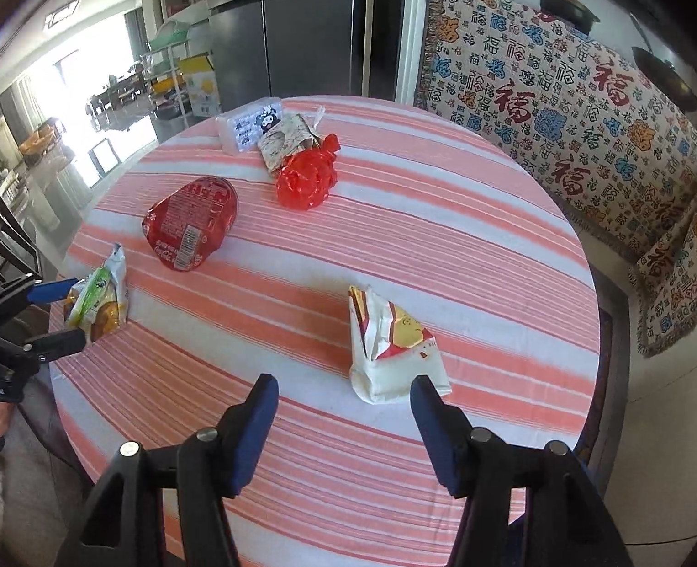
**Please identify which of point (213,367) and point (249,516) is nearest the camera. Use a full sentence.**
Of point (213,367) and point (249,516), nearest the camera position is point (249,516).

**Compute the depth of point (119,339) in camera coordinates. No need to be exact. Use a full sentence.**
Point (119,339) has a depth from the camera of 17 cm.

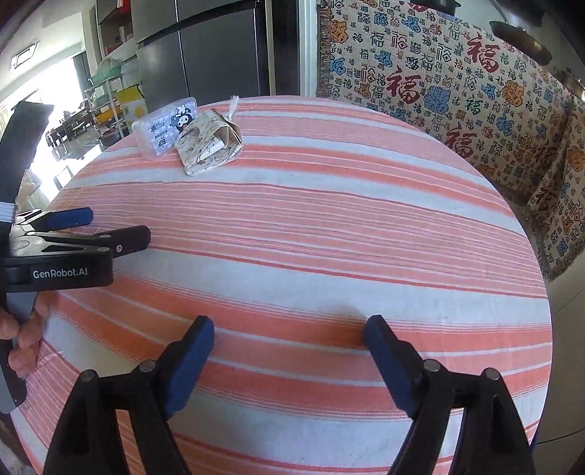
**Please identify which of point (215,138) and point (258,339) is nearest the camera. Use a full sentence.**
Of point (215,138) and point (258,339), nearest the camera position is point (258,339).

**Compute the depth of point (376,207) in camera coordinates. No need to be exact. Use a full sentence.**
Point (376,207) has a depth from the camera of 18 cm.

